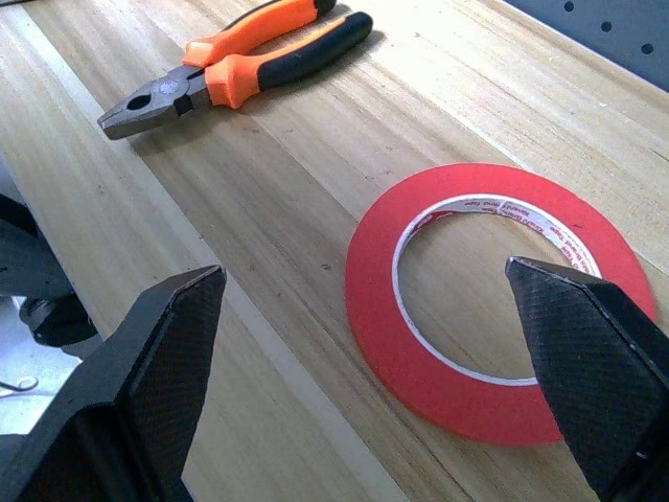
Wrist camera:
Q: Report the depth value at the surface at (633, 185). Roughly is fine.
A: 19 cm.
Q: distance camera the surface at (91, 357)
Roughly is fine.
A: 6 cm.
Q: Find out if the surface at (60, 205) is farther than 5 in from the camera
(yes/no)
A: Yes.
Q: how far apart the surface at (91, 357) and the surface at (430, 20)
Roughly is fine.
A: 28 cm.
